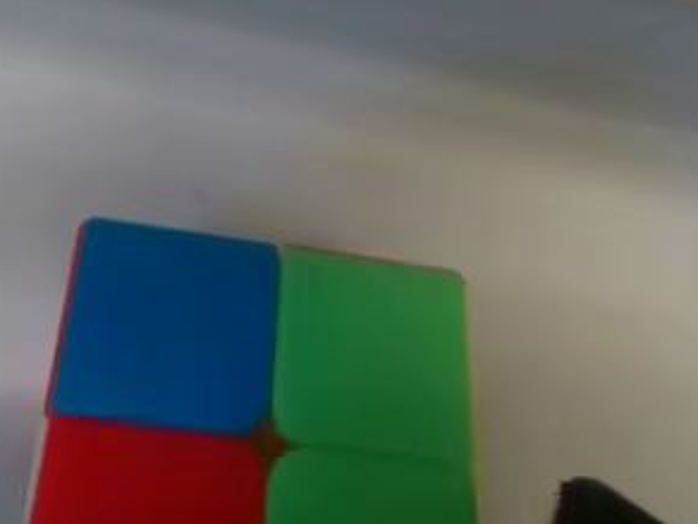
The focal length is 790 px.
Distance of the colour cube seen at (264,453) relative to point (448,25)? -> 13.5 centimetres
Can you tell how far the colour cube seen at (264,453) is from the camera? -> 9.0 centimetres
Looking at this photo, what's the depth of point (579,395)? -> 16.5 centimetres
